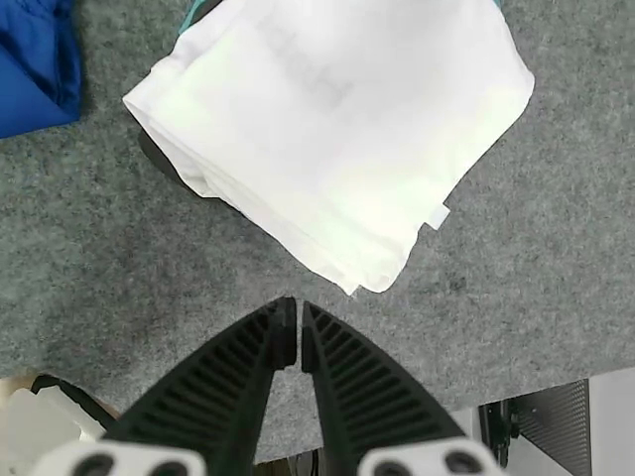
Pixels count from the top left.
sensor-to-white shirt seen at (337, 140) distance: 8.1 inches
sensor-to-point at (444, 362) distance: 12.9 inches
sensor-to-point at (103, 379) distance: 10.4 inches
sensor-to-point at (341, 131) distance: 8.1 inches
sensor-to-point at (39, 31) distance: 8.2 inches
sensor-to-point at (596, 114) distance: 12.7 inches
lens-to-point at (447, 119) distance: 8.6 inches
